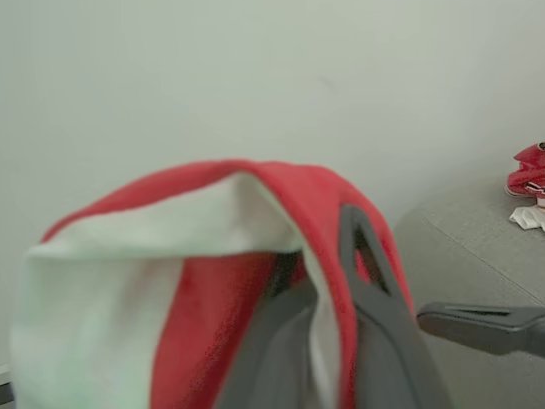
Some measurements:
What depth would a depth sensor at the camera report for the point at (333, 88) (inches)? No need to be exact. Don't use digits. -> Thirty-one inches.
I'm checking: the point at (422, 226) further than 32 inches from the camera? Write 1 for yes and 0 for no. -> 0
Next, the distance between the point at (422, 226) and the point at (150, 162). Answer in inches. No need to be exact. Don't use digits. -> Fifteen inches.
